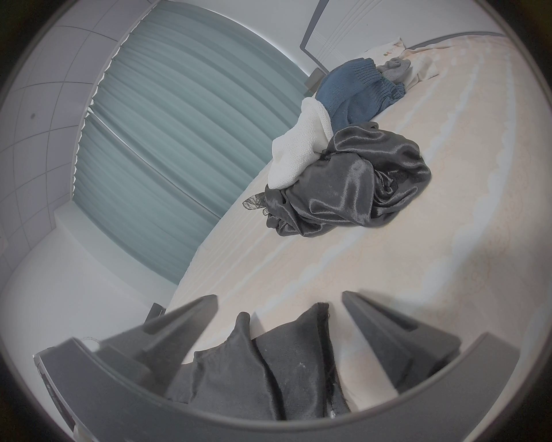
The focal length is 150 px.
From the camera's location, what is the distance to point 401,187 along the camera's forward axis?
10.2 centimetres

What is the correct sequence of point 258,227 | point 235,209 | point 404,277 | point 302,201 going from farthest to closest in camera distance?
1. point 235,209
2. point 258,227
3. point 302,201
4. point 404,277

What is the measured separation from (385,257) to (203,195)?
1.68 m

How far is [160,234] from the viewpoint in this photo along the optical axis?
163.1cm

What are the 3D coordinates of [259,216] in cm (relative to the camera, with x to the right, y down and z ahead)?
(-4.4, -1.3, 39.6)

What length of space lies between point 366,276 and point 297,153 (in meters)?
0.18

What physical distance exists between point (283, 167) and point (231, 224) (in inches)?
20.29

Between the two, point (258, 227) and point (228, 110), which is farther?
point (228, 110)

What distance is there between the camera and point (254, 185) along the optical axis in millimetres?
871

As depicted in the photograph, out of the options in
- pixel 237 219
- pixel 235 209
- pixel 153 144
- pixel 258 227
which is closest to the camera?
pixel 258 227

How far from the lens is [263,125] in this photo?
126.9 centimetres

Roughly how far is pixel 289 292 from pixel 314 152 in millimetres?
194

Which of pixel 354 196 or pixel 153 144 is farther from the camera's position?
pixel 153 144

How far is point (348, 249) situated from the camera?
127 millimetres

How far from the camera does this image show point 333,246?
0.471 feet

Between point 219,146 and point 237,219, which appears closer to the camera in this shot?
point 237,219

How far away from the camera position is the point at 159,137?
1.15 m

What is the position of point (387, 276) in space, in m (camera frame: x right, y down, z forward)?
(0.079, 0.039, 0.086)

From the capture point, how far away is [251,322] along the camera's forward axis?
16.3 centimetres

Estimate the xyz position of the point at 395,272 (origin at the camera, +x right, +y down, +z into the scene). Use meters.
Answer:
(0.083, 0.035, 0.083)

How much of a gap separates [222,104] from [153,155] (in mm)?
885

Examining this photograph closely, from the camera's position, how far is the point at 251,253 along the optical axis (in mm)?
291

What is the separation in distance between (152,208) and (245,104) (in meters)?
1.54
